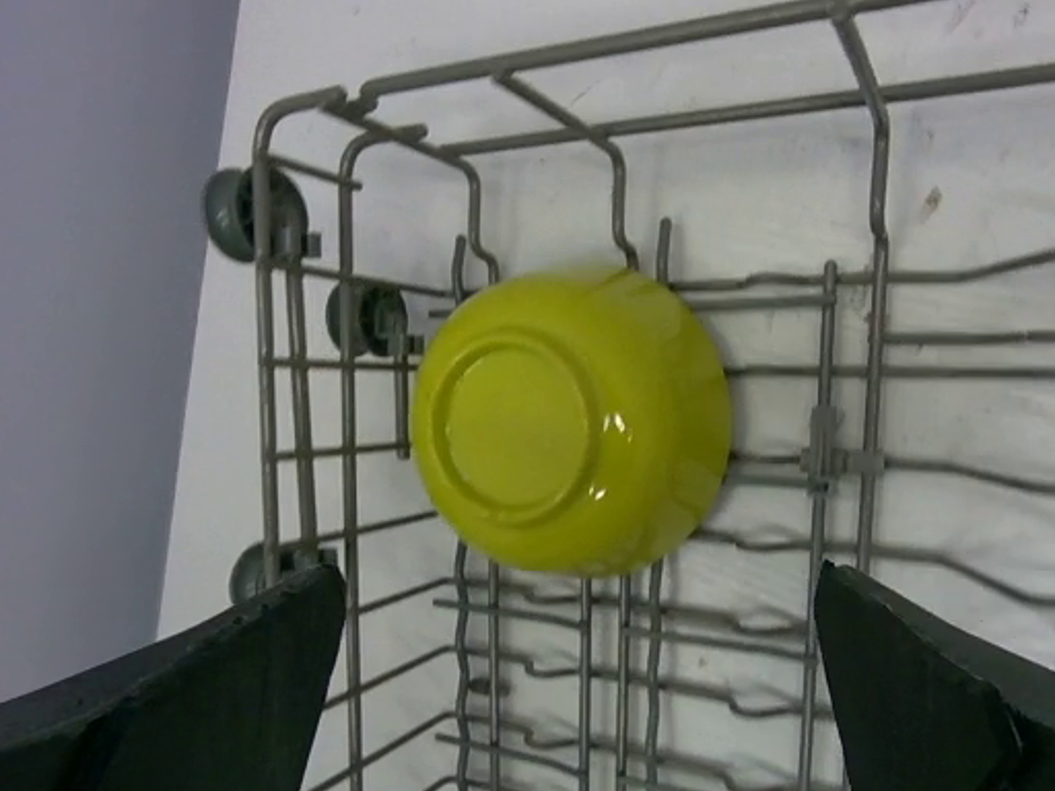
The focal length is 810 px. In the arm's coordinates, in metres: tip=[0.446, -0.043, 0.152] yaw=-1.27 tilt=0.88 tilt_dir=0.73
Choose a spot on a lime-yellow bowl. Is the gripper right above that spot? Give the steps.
Lime-yellow bowl: at (573, 406)
Spot straight below the gripper: (769, 543)
Error right in the picture ~ -0.042 m
Error up in the picture ~ 0.043 m
Picture right, in the arm's axes = (cos(yaw), sin(yaw)) = (cos(-1.27), sin(-1.27)) = (0.296, -0.955)
Picture up, in the arm's axes = (-sin(yaw), cos(yaw)) = (0.955, 0.296)
Move = error right * picture right + error up * picture up = -0.042 * (0.296, -0.955) + 0.043 * (0.955, 0.296) = (0.029, 0.053) m
Target = tip + move = (0.446, -0.043) + (0.029, 0.053) = (0.475, 0.010) m
Length of the move = sqrt(0.029**2 + 0.053**2) = 0.060 m
Lined up (within 0.02 m)? 0.060 >= 0.02, so no
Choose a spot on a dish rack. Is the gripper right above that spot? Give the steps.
Dish rack: at (584, 781)
Spot straight below the gripper: (769, 543)
Error right in the picture ~ -0.071 m
Error up in the picture ~ -0.097 m
Picture right, in the arm's axes = (cos(yaw), sin(yaw)) = (cos(-1.27), sin(-1.27)) = (0.296, -0.955)
Picture up, in the arm's axes = (-sin(yaw), cos(yaw)) = (0.955, 0.296)
Move = error right * picture right + error up * picture up = -0.071 * (0.296, -0.955) + (-0.097) * (0.955, 0.296) = (-0.114, 0.039) m
Target = tip + move = (0.446, -0.043) + (-0.114, 0.039) = (0.332, -0.004) m
Length of the move = sqrt((-0.114)**2 + 0.039**2) = 0.120 m
Lined up (within 0.02 m)? 0.120 >= 0.02, so no
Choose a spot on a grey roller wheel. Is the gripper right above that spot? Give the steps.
Grey roller wheel: at (225, 200)
Spot straight below the gripper: (769, 543)
Error right in the picture ~ -0.141 m
Error up in the picture ~ 0.105 m
Picture right, in the arm's axes = (cos(yaw), sin(yaw)) = (cos(-1.27), sin(-1.27)) = (0.296, -0.955)
Picture up, in the arm's axes = (-sin(yaw), cos(yaw)) = (0.955, 0.296)
Move = error right * picture right + error up * picture up = -0.141 * (0.296, -0.955) + 0.105 * (0.955, 0.296) = (0.059, 0.166) m
Target = tip + move = (0.446, -0.043) + (0.059, 0.166) = (0.505, 0.123) m
Length of the move = sqrt(0.059**2 + 0.166**2) = 0.176 m
Lined up (within 0.02 m)? 0.176 >= 0.02, so no
